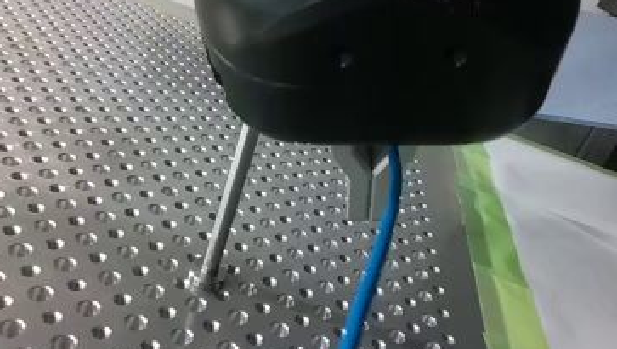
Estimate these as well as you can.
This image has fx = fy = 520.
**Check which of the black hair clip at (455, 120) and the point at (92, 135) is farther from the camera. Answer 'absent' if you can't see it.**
absent

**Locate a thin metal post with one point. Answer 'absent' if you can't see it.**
(226, 213)

